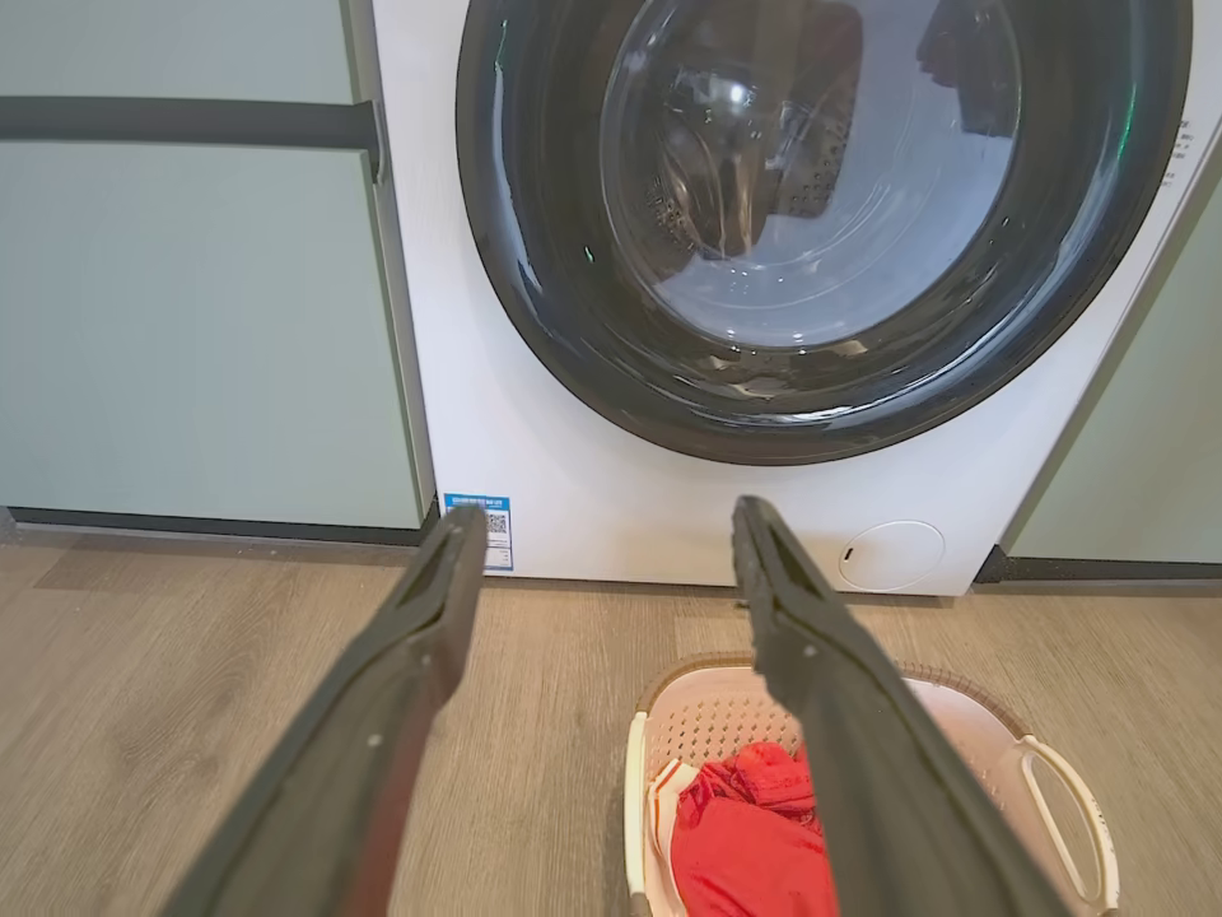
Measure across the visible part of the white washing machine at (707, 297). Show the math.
Actual size ≈ 60.3 cm
Edges: (409, 297), (1133, 297)
Apparent size = 1133 - 409 = 724 px
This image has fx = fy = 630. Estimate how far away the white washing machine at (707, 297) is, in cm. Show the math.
Depth = focal length × actual size / apparent size = 630 × 60.3 / 724 = 52.5 cm
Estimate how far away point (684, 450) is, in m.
0.553
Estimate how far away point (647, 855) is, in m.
0.410
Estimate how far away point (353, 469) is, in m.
0.630
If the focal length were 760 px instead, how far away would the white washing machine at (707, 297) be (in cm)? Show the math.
Depth = focal length × actual size / apparent size = 760 × 60.3 / 724 = 63.3 cm
